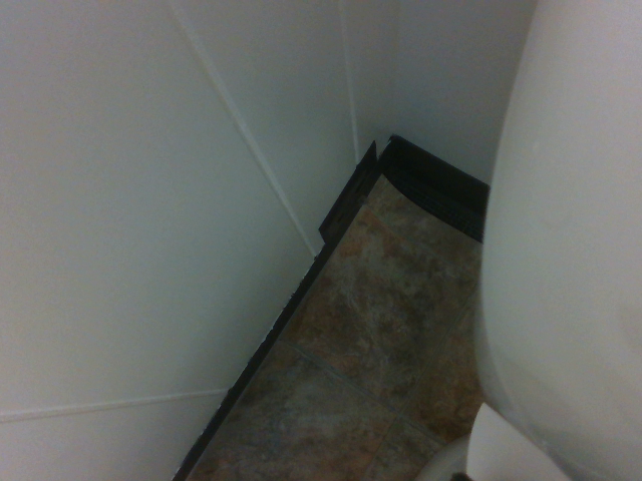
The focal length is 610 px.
1. what depth is pixel (460, 252) at
27.2 inches
2. Please tell me the depth of pixel (215, 285) as seen from the camera.
16.2 inches
3. Tell me the distance from the viewpoint to pixel (250, 442).
26.6 inches
4. Find the depth of pixel (109, 61).
8.2 inches
5. Camera distance of pixel (210, 263)?
15.0 inches
6. Quick check: how far is pixel (210, 263) from pixel (359, 337)?
13.3 inches
7. Estimate the distance from the camera to pixel (318, 442).
26.5 inches
8. Please determine how far apart pixel (250, 442) and pixel (460, 252) are.
12.5 inches
